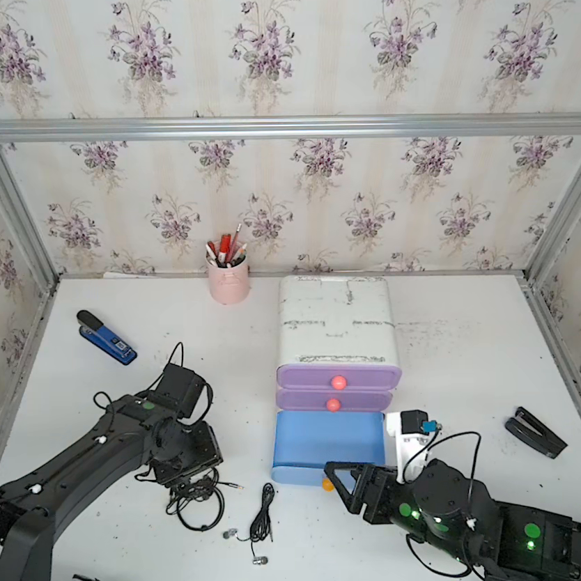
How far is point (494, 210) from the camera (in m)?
1.151
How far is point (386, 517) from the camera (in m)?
0.632
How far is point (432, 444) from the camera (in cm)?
62.7
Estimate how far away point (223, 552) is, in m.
0.833
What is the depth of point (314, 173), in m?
1.075
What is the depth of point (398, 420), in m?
0.658
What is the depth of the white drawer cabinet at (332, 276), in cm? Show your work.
Edge pixels: (279, 276), (386, 275)
Real size ≈ 18.9 cm
Size in pixels = √((386 - 279)² + (276 - 275)²) = 107 px
Focal length ≈ 510 px
Distance = focal length · real size / size in pixels = 510 · 18.9 / 107 = 90.1 cm
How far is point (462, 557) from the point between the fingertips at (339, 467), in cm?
20.3
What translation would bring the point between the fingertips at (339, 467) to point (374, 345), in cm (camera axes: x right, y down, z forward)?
7.2, -16.7, 12.1
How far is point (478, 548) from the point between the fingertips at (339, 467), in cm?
22.9
